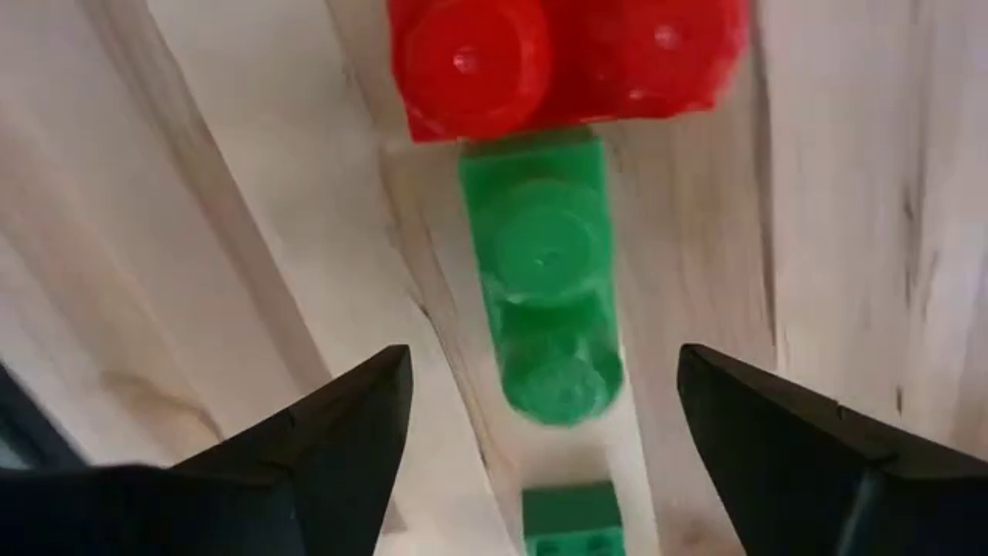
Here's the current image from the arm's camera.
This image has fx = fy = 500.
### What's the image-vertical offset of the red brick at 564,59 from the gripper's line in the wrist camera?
A correction of 61 mm up.

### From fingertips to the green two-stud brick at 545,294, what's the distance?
Looks like 19 mm.

